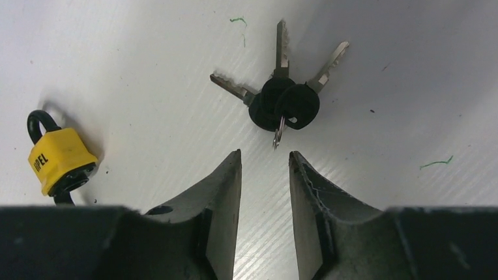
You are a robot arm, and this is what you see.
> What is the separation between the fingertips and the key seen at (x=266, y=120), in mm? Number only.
24
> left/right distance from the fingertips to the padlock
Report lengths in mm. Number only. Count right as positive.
-146
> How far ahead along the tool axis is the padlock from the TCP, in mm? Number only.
24
